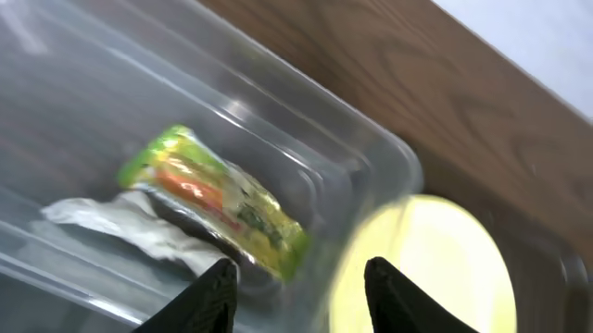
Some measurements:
In this picture, how far from the camera is the yellow-green snack wrapper at [218, 198]? Reply in plain English. -> Its depth is about 21.5 centimetres.
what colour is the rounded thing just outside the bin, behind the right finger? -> It's pale yellow.
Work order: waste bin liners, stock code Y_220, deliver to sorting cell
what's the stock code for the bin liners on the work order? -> The stock code for the bin liners is Y_220.
Given the spot at pixel [307, 82] and the spot at pixel [185, 282], return the one farther from the camera. Reply in plain English. -> Looks like the spot at pixel [307, 82].
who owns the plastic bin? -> Can't tell who owns the bin from a photo.
How long would a straight line from the spot at pixel [107, 314] to the yellow-green snack wrapper at [218, 198] be? Reply in plain English. -> ~10.1 centimetres
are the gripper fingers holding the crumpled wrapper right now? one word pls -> No
